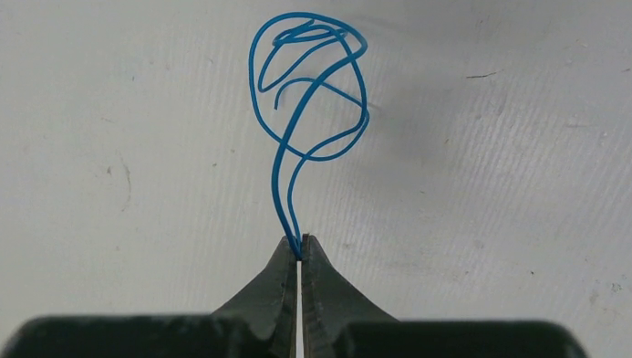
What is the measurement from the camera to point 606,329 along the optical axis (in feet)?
0.697

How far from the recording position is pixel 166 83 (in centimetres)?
24.6

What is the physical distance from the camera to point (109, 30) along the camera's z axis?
248mm

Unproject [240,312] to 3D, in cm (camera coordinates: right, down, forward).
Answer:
(-1.5, 2.6, 7.6)

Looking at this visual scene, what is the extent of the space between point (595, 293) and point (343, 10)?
0.200 meters

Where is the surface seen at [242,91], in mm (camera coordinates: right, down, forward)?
(-44, -52, 234)

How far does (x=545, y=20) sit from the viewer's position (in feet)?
0.616

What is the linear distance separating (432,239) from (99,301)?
0.264 metres

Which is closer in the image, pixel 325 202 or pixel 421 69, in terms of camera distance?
pixel 421 69

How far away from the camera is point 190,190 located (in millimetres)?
260

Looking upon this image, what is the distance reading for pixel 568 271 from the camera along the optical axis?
211mm

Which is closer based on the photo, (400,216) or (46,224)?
(400,216)

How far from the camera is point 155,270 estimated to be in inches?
11.23

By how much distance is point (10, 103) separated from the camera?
11.19 inches

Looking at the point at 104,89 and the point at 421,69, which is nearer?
the point at 421,69

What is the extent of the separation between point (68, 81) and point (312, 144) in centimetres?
17.7

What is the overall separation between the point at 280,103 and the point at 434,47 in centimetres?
8.8
